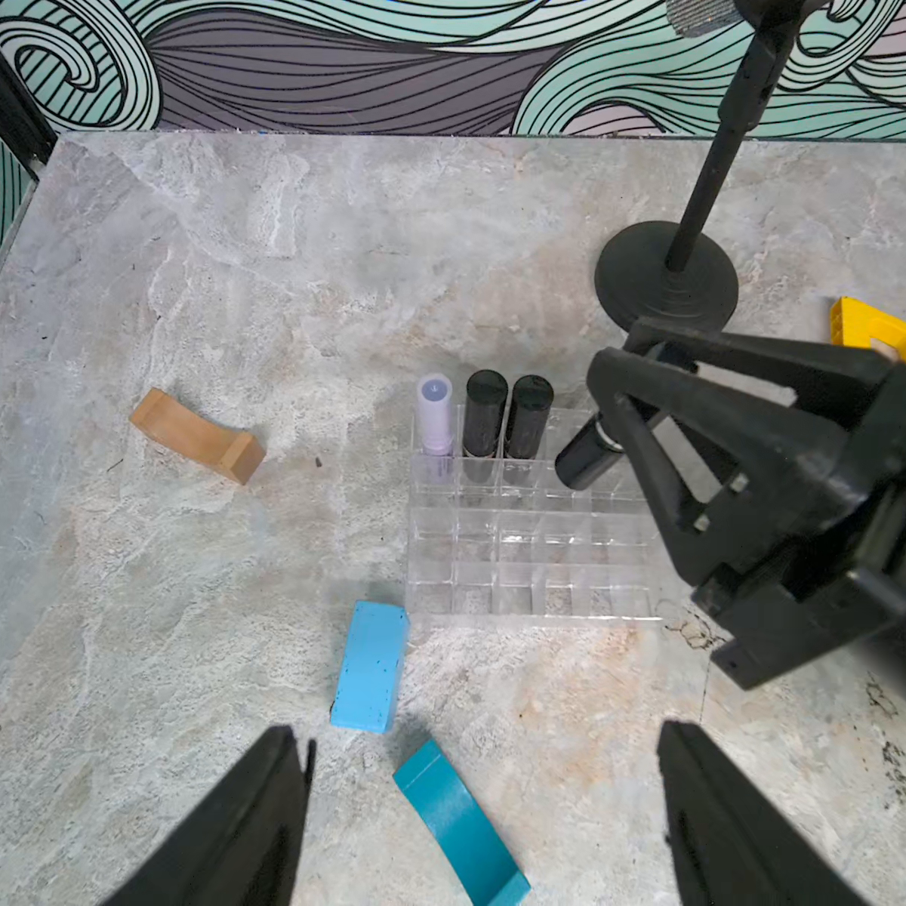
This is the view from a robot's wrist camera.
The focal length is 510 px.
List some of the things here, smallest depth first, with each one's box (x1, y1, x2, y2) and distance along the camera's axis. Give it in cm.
- blue block: [394, 741, 530, 906]; 23.6 cm
- light purple tube: [417, 373, 455, 456]; 24.0 cm
- blue block: [331, 601, 408, 733]; 25.2 cm
- orange wooden block: [130, 388, 266, 485]; 30.9 cm
- black microphone stand: [594, 0, 827, 331]; 39.4 cm

